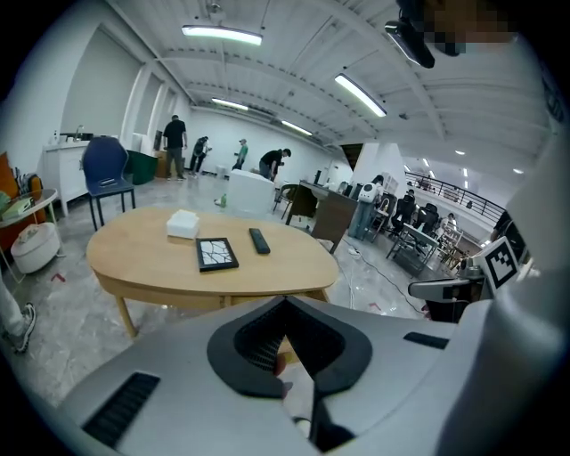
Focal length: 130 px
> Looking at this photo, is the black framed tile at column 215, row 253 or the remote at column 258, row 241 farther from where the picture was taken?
the remote
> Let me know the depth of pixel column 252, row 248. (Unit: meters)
approx. 0.494 m
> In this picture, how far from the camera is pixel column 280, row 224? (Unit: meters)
approx. 0.805 m
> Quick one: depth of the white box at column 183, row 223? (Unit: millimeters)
approx. 385 mm
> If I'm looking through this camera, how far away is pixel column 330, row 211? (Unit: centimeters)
approx. 138.3 cm
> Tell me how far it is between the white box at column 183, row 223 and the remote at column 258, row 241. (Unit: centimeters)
approx. 27.7 cm
